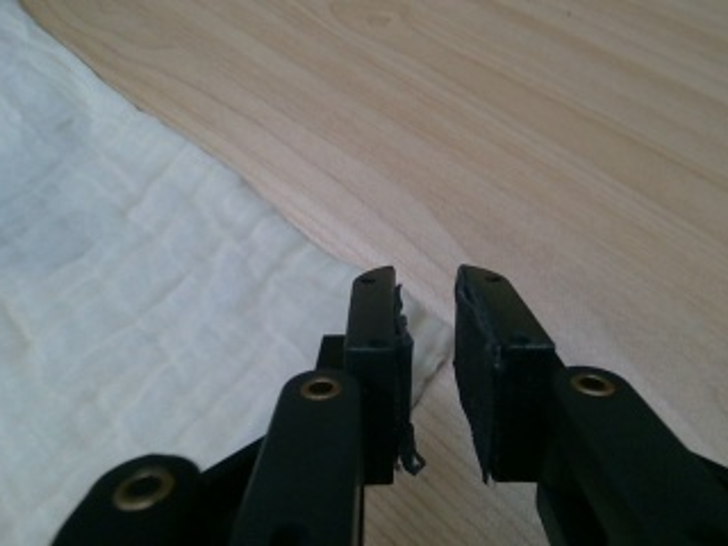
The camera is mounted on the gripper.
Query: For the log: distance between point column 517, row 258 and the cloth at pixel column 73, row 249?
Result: Approx. 13.8cm
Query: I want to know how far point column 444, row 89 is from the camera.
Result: Approx. 18.2cm
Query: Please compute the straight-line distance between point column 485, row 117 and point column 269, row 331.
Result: Approx. 10.6cm
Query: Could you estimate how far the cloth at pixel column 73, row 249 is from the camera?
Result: Approx. 15.8cm
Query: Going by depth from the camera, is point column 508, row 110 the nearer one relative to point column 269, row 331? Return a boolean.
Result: False
